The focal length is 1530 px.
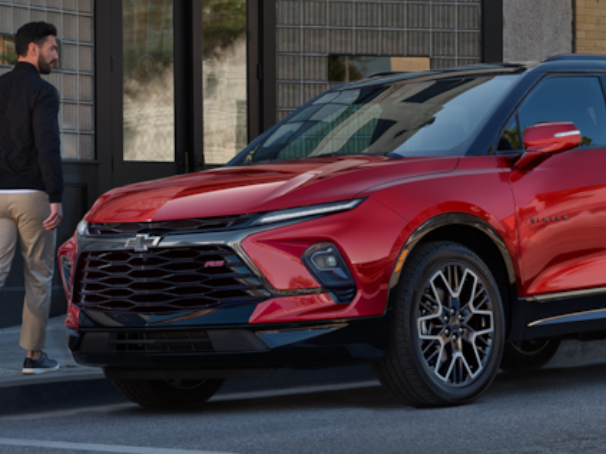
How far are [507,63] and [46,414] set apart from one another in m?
3.12

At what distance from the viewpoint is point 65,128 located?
12618 millimetres

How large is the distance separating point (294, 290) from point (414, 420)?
0.81 m

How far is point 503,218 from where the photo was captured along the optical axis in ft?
24.6

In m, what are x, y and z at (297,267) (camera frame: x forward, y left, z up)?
(6.96, 0.02, -0.18)

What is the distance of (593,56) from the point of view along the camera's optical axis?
8.57m

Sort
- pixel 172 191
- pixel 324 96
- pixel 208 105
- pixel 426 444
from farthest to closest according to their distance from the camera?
pixel 208 105 → pixel 324 96 → pixel 172 191 → pixel 426 444

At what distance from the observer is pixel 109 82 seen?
12.9 m

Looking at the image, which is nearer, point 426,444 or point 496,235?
point 426,444

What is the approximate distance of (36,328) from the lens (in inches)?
356

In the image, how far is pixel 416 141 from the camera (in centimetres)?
785

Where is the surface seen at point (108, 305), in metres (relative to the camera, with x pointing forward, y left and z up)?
(7.45, 0.93, -0.38)

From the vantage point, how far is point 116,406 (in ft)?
28.2

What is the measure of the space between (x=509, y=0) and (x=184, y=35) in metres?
3.21

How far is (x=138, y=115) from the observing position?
13072 millimetres

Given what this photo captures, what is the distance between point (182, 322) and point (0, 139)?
251cm

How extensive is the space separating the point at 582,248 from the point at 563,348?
270 centimetres

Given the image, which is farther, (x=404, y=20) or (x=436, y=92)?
(x=404, y=20)

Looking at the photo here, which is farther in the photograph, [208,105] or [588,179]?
[208,105]

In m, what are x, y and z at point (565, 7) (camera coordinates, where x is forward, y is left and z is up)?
(14.67, -2.54, 2.13)

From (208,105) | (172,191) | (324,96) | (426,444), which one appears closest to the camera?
(426,444)

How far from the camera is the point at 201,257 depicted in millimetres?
7061

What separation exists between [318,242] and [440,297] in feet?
2.35
